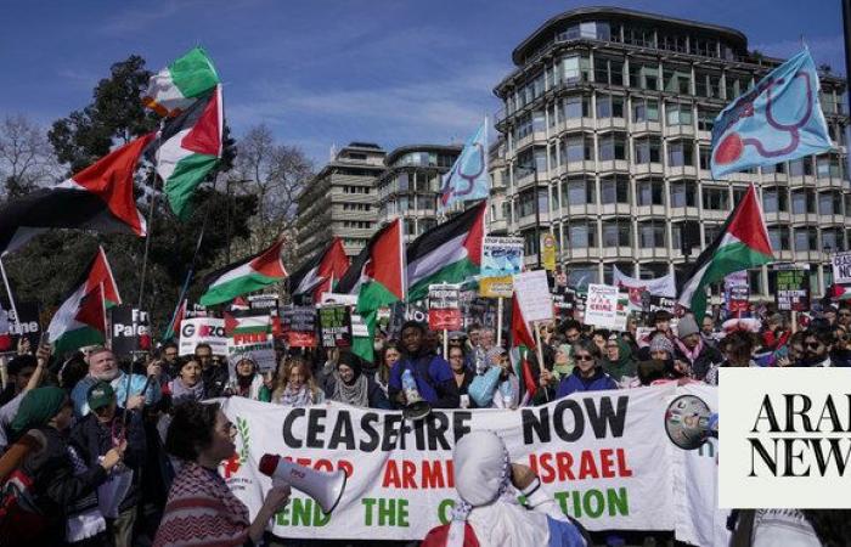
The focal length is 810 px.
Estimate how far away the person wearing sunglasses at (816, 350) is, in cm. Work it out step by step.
Endpoints: (816, 330), (816, 366)
Physical span ≈ 34.8 cm
Span in the image = 366 − 330 = 36 px
Distance = focal length × physical span / span in the image = 810 × 34.8 / 36 = 783.0 cm
